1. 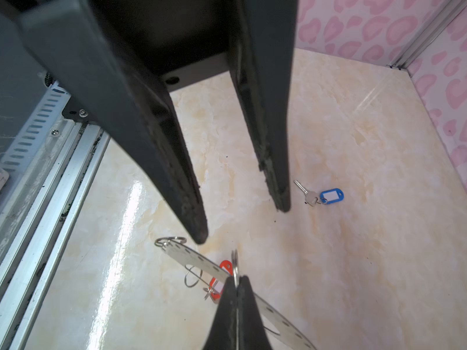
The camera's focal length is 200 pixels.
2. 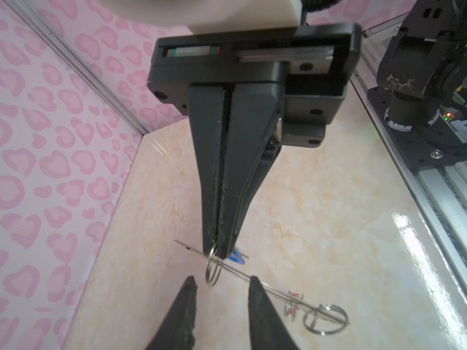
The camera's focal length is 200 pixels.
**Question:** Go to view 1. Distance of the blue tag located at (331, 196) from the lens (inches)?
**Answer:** ~13.7 inches

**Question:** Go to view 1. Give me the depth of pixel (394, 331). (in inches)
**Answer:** ~10.7 inches

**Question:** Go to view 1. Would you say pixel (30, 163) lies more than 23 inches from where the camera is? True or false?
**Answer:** false

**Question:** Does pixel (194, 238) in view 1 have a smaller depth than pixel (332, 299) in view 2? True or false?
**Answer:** true

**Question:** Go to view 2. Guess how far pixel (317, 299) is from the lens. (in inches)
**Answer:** ~11.7 inches

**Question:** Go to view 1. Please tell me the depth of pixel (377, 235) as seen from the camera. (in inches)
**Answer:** ~13.0 inches

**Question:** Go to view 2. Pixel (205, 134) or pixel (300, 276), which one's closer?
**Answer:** pixel (205, 134)

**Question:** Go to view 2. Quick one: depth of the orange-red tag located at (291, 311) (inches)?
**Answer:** ~11.8 inches

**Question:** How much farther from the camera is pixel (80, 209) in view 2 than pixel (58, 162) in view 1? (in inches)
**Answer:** 8.9 inches

